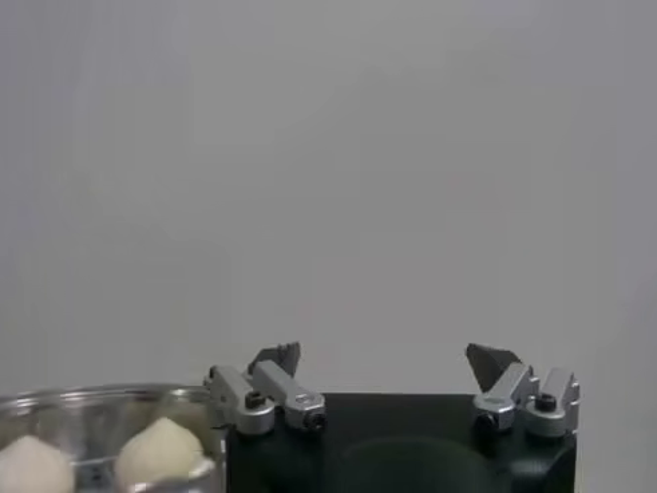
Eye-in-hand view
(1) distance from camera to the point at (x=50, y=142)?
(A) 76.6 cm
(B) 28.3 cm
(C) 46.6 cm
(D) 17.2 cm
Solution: (A) 76.6 cm
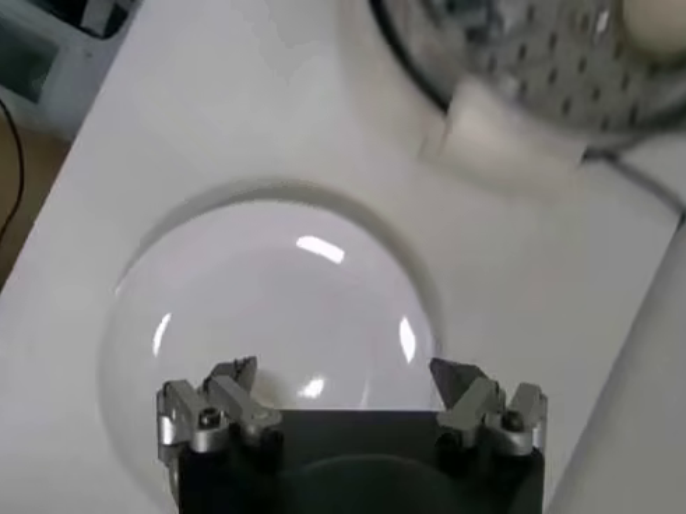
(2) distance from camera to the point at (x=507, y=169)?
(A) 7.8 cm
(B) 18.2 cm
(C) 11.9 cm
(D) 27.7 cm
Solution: (D) 27.7 cm
